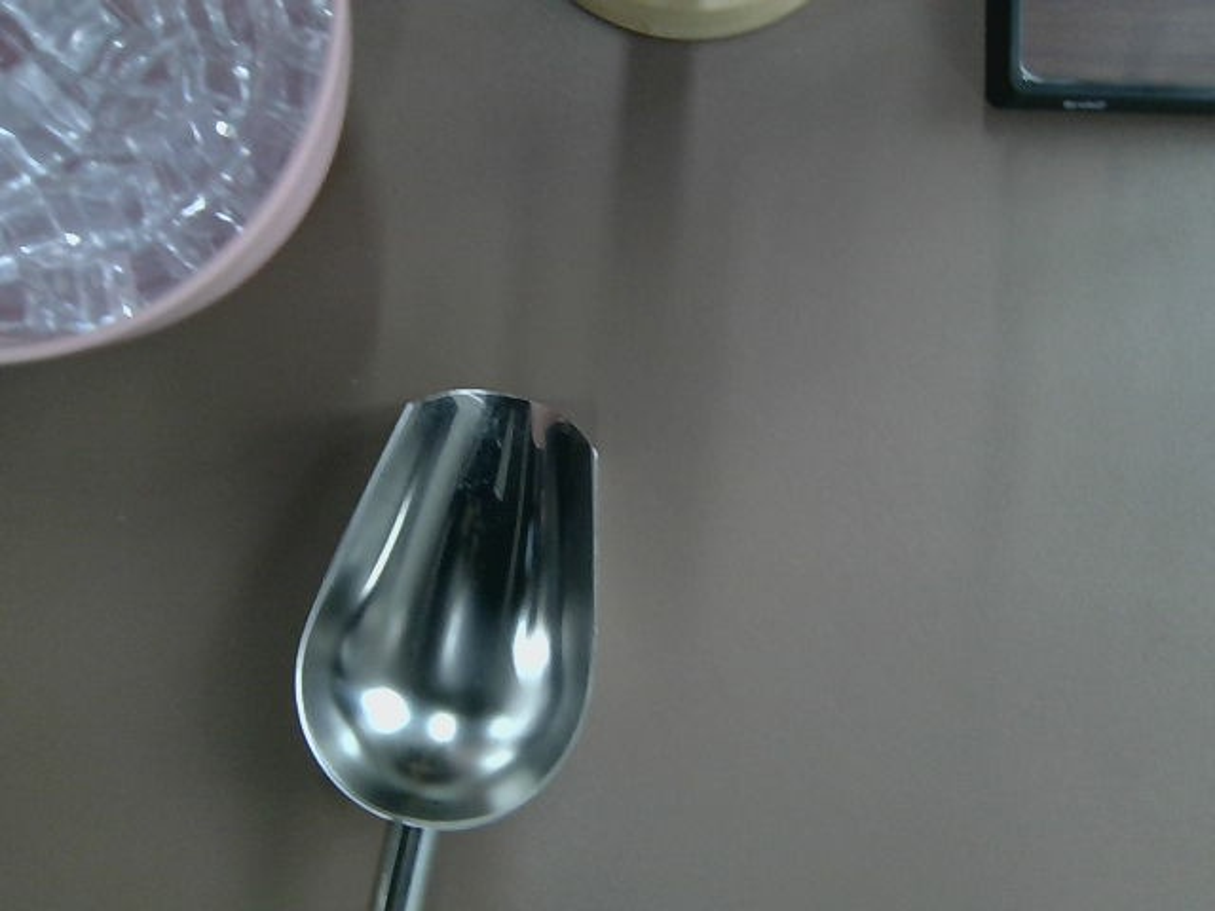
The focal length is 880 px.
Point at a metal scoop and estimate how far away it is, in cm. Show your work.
Pixel: (448, 640)
Edge pixels: (385, 819), (549, 408)
Size in pixels = √((549 − 385)² + (819 − 408)²) = 443 px
Actual size ≈ 15.1 cm
Depth = focal length × actual size / size in pixels = 880 × 15.1 / 443 = 30.0 cm
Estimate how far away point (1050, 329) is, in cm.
34.7
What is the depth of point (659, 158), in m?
0.34
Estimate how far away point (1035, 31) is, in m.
0.34
